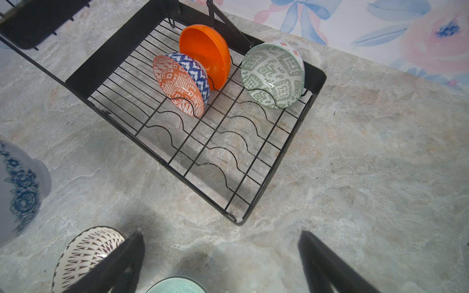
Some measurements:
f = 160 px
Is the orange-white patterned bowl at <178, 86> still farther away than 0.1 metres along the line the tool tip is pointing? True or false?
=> true
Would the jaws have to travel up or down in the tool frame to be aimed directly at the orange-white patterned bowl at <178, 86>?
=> up
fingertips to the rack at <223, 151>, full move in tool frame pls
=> right: 0.006 metres, down: 0.066 metres, forward: 0.224 metres
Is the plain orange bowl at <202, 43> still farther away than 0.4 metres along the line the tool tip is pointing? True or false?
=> false
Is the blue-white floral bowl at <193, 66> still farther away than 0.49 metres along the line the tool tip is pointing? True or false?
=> false
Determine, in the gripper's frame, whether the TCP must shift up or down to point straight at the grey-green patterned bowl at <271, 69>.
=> up
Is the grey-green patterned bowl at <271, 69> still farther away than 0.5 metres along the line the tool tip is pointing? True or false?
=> false
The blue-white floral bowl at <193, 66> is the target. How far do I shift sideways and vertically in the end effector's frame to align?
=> left: 0.042 metres, up: 0.077 metres
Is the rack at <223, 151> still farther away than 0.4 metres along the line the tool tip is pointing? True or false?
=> false
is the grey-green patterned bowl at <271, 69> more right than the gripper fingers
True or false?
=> true
